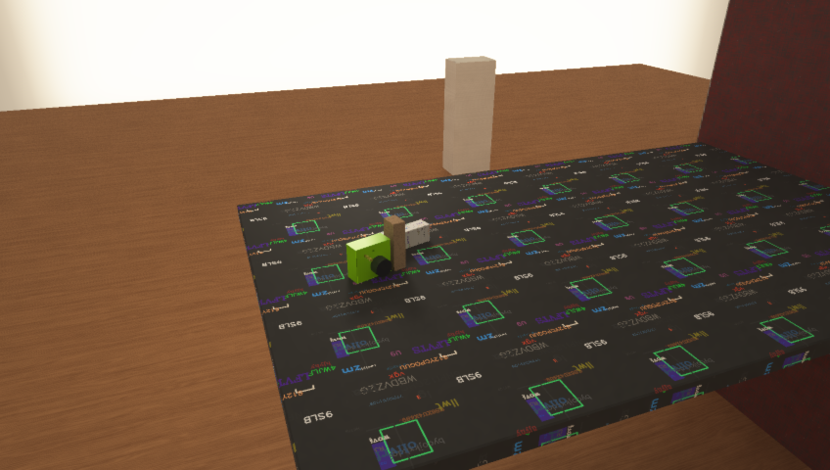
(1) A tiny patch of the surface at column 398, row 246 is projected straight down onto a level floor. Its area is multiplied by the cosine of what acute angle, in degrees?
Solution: ~90°
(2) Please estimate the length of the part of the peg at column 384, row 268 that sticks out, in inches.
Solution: ~0.6 in
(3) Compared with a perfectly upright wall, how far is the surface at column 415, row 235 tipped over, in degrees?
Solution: ~1°
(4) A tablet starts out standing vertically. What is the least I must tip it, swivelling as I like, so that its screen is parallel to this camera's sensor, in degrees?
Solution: ~27°
